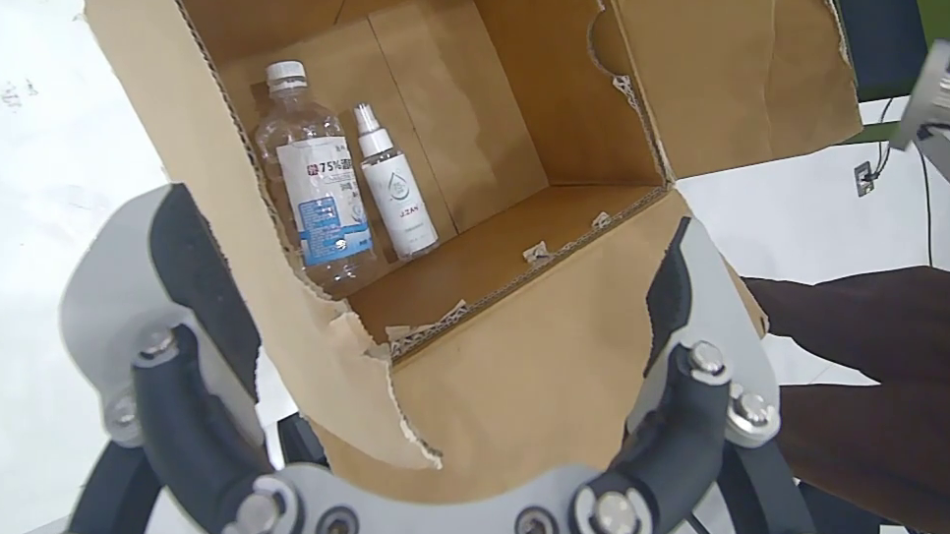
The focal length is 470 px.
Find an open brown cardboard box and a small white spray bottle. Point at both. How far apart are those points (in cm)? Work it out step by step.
Open brown cardboard box: at (548, 71), depth: about 42.2 cm
Small white spray bottle: at (393, 199), depth: about 40.6 cm
Gap across the image: about 17.9 cm
Depth gap = 42.2 - 40.6 = 1.6 cm
Distance = sqrt(gap across the image^2 + depth gap^2) = sqrt(17.9^2 + 1.6^2) = 18.0 cm
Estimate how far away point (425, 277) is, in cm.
37.3
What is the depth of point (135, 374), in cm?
7.3
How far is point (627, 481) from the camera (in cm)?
6.3
